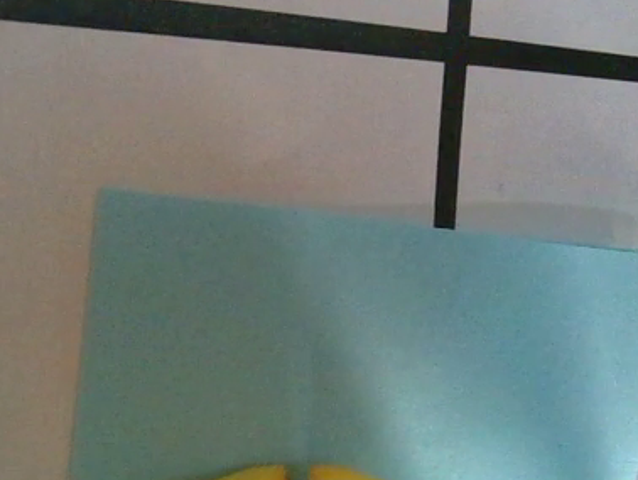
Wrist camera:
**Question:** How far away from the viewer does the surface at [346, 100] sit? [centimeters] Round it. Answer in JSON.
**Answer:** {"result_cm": 9}

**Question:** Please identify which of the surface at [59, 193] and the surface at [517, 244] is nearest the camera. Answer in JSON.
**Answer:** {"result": "surface at [59, 193]"}

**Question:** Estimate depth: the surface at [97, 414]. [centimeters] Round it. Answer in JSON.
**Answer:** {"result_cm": 8}

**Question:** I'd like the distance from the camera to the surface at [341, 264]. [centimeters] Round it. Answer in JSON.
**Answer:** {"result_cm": 9}

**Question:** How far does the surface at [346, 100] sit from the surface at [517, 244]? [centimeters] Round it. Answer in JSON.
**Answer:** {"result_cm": 4}

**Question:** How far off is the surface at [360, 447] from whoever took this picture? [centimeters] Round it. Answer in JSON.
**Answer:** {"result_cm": 10}

